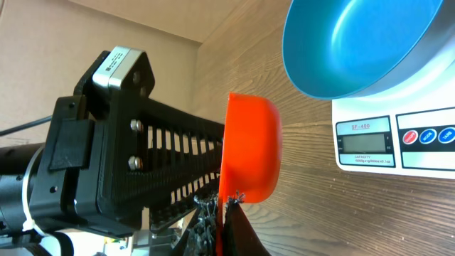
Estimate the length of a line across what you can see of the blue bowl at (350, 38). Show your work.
Physical span ≈ 14.8 cm
Edge pixels: (282, 49), (436, 49)
Span in the image = 436 - 282 = 154 px
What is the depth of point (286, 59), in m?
0.286
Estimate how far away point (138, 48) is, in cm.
82.7
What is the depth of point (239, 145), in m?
0.103
